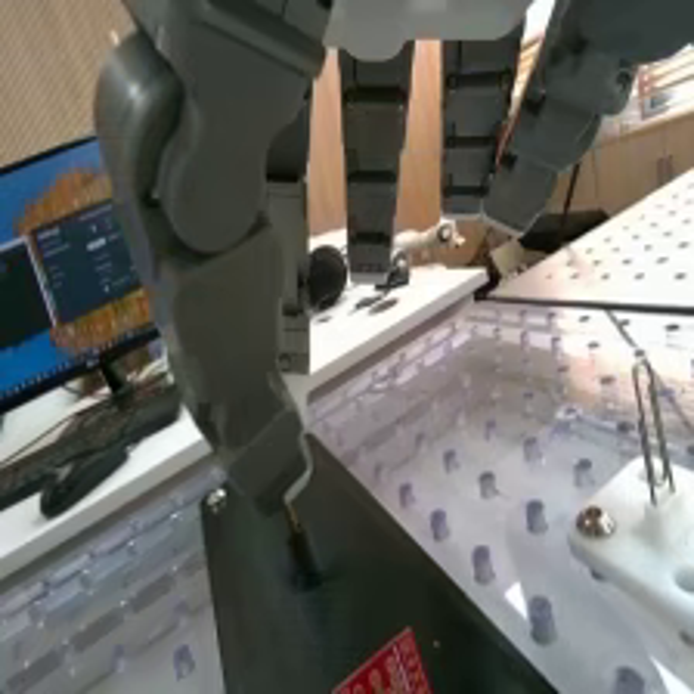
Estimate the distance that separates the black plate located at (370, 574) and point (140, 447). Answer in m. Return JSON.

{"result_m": 0.559}

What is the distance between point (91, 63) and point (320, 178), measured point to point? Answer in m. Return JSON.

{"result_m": 1.242}

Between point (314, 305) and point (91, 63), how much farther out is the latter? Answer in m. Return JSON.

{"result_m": 1.233}

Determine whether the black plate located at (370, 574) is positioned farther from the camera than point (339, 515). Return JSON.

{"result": false}

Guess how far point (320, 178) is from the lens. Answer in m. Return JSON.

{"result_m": 2.480}

